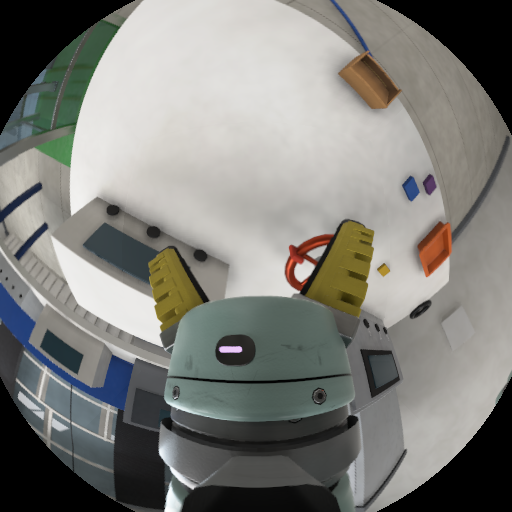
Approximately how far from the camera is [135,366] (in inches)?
29.93

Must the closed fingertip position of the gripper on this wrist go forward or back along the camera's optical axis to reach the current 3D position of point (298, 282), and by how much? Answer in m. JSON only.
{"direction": "forward", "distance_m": 0.157}

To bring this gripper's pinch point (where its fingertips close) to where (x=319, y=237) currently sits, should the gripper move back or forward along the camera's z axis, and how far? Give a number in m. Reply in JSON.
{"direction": "forward", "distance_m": 0.099}

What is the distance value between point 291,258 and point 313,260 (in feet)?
0.16

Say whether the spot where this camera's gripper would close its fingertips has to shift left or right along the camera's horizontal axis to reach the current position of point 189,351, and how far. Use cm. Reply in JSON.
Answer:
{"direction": "left", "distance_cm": 1.9}

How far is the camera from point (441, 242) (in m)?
0.33

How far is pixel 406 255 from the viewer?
36.7 centimetres

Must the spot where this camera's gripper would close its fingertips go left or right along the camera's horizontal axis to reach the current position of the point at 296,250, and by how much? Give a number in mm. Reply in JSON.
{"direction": "right", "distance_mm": 54}

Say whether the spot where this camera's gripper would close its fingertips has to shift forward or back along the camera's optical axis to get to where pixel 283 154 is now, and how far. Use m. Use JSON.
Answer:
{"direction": "forward", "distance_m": 0.112}

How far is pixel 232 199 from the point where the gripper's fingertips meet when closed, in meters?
0.19

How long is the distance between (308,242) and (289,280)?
0.240 feet

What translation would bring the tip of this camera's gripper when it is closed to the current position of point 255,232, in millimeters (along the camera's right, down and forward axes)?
(-2, -40, 208)

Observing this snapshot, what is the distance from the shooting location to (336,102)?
164 mm

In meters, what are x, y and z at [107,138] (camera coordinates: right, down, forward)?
(-0.277, -0.219, 0.175)

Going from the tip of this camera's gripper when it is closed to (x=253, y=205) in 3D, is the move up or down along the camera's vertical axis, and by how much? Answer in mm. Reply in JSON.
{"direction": "up", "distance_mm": 83}

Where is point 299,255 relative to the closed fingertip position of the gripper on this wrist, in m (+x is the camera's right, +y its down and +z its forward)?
(0.059, 0.004, 0.112)

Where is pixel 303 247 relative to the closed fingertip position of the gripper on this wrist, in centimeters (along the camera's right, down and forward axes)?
(6.3, -0.6, 10.6)

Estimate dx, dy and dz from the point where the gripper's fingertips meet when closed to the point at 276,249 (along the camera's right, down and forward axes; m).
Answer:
(0.042, -0.009, 0.235)

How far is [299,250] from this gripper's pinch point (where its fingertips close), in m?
0.12
